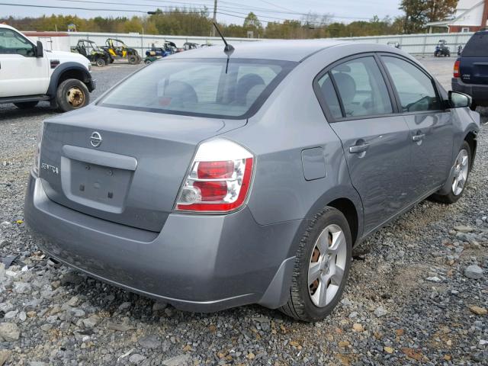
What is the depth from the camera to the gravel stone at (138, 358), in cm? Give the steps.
Edges: (128, 358), (146, 358)
Physical span parallel to the image plane ≈ 9.2 cm
Span in pixels = 146 − 128 = 18 px
Focal length ≈ 480 px
Distance = focal length × physical span / span in pixels = 480 × 9.2 / 18 = 245.3 cm
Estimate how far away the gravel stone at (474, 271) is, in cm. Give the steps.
Edges: (463, 272), (483, 272)
Physical span parallel to the image plane ≈ 14.1 cm
Span in pixels = 483 − 463 = 20 px
Distance = focal length × physical span / span in pixels = 480 × 14.1 / 20 = 338.4 cm
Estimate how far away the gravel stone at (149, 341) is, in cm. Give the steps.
Edges: (138, 342), (160, 342)
Physical span parallel to the image plane ≈ 12.5 cm
Span in pixels = 160 − 138 = 22 px
Distance = focal length × physical span / span in pixels = 480 × 12.5 / 22 = 272.7 cm
